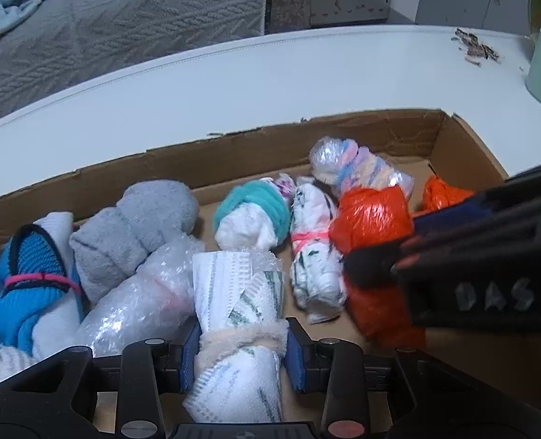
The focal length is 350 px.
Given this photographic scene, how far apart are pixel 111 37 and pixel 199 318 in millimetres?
857

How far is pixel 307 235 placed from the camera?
160 mm

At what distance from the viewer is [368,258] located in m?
0.131

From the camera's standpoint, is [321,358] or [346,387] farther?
[321,358]

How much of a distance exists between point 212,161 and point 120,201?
0.052m

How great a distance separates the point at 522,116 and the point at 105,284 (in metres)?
0.392

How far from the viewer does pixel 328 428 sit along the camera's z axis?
0.197 ft

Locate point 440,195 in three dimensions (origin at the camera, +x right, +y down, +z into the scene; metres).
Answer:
(0.091, -0.014, 0.172)

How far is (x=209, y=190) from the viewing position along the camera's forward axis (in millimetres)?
188

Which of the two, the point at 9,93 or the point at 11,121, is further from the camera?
the point at 9,93

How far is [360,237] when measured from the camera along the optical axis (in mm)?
148

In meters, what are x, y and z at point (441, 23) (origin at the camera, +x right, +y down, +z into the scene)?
(0.466, -0.538, 0.760)

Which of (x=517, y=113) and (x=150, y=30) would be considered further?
(x=150, y=30)

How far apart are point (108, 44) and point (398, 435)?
93.6cm

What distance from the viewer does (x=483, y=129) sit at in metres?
0.260

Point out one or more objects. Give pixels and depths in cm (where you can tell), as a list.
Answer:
- grey sock ball (133, 233): 15.3 cm
- shallow cardboard box (293, 144): 18.9 cm
- teal band (271, 198)
- white floral roll (314, 256): 15.1 cm
- bubble wrap roll (133, 303): 13.0 cm

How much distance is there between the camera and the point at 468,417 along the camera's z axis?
0.058 metres

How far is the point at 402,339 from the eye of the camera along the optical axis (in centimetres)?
13.8
